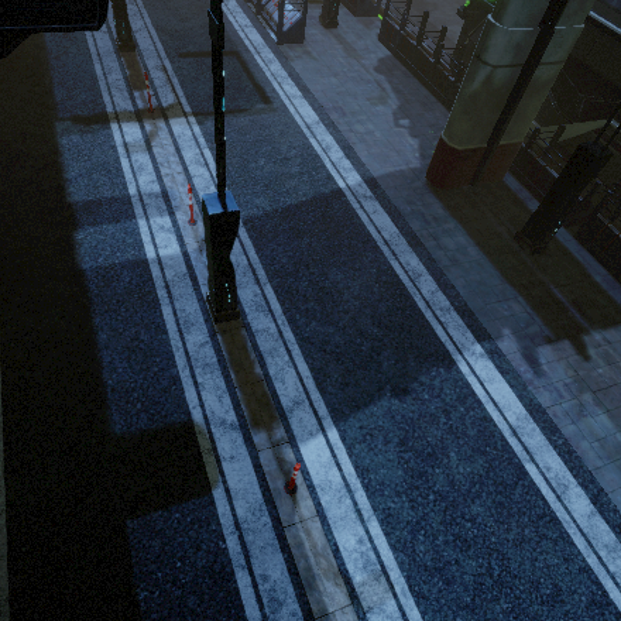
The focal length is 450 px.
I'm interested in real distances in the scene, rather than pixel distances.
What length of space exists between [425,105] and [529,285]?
7.77 metres

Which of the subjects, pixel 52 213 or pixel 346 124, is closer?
pixel 52 213

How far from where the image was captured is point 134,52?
15.1 meters

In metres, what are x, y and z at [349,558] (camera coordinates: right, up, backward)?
(0.56, -3.59, -6.18)

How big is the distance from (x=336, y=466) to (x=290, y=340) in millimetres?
2578

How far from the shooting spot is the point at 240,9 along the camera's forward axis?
1843 cm

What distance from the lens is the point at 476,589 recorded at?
20.1ft

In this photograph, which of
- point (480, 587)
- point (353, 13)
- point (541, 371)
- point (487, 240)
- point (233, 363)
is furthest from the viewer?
point (353, 13)

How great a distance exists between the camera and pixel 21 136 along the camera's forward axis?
11.6m

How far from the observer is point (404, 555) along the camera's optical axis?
6.29 m

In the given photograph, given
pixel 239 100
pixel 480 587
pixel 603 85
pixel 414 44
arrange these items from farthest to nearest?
1. pixel 414 44
2. pixel 239 100
3. pixel 603 85
4. pixel 480 587

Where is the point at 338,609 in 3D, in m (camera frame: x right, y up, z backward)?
(0.37, -4.05, -5.69)

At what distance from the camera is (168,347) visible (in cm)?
808

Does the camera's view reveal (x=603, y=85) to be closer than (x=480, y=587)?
No

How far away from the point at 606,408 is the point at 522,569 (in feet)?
12.3

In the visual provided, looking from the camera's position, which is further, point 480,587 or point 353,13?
point 353,13

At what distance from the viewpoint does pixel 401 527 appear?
6.56 metres

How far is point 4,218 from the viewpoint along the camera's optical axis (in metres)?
9.67

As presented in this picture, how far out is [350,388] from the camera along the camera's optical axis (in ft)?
26.4

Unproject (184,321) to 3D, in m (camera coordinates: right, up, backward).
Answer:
(-2.41, -0.24, -8.53)

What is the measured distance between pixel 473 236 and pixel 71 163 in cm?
987

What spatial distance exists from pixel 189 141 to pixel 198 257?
172 inches

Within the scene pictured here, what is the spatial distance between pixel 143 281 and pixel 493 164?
9159 millimetres
